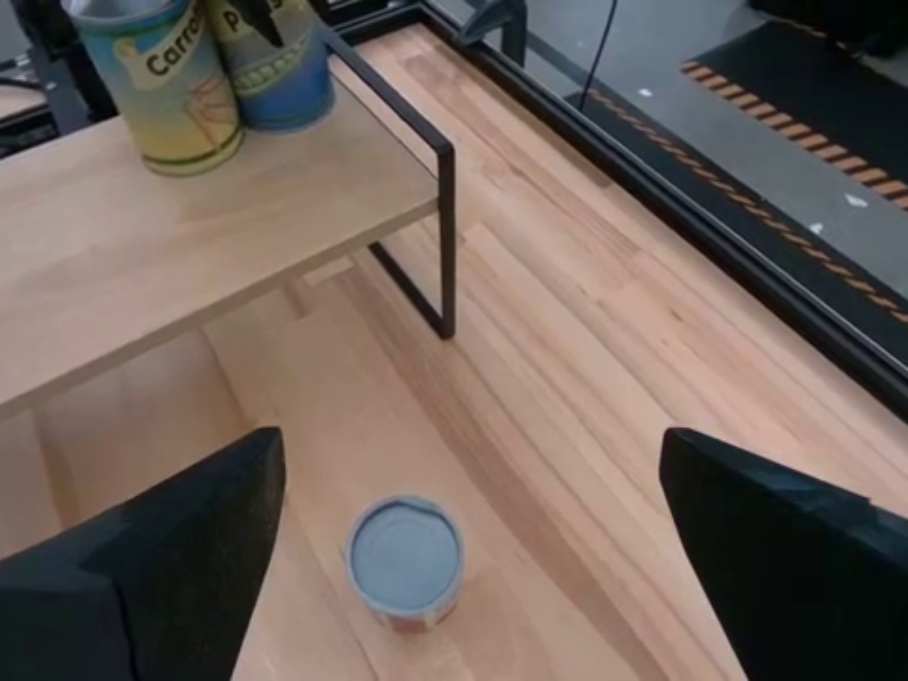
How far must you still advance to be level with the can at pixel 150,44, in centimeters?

25.8 centimeters.

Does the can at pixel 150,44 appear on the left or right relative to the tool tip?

Left.

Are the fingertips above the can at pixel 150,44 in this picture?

No.

